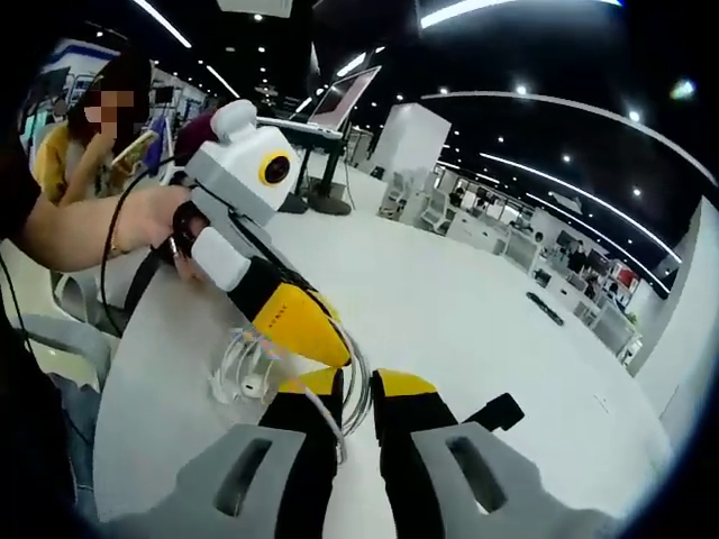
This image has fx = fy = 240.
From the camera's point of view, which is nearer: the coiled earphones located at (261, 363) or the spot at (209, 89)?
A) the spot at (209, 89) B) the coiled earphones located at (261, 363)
B
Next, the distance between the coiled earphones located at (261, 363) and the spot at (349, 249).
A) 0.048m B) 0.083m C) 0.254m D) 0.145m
C
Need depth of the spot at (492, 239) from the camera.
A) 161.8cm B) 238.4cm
B
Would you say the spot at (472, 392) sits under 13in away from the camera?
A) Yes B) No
A
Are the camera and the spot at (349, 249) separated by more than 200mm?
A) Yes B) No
A
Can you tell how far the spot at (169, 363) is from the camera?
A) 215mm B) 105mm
B
